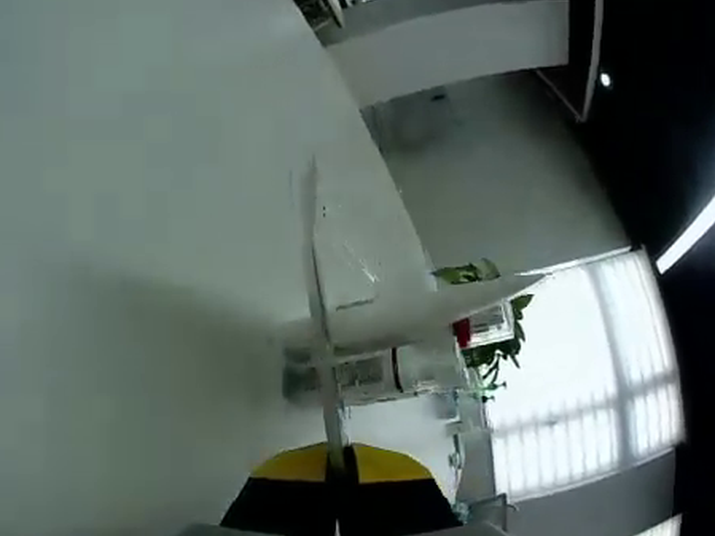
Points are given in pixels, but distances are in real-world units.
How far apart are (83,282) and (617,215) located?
10.648 ft

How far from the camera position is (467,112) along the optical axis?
299.3 centimetres

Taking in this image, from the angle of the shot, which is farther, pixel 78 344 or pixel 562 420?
pixel 562 420

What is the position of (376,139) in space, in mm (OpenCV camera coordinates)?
(201, -1288, 3191)

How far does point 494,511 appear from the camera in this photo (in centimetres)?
148.2

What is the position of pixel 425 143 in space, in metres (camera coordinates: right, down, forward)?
(0.658, -1.184, 3.013)

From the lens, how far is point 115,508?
0.258ft

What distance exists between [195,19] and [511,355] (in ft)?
3.871

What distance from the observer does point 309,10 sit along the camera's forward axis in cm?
236.0

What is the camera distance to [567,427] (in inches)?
76.44

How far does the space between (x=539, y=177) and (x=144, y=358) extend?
10.203 ft

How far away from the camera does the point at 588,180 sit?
243.3cm

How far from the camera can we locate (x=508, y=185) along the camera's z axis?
2653 mm

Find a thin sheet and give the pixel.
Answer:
(317, 299)

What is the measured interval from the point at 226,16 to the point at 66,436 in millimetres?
390

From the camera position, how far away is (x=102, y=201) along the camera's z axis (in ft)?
0.389

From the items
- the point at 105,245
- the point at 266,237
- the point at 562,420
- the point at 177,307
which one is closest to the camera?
the point at 105,245

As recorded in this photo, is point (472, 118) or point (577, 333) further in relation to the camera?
point (472, 118)
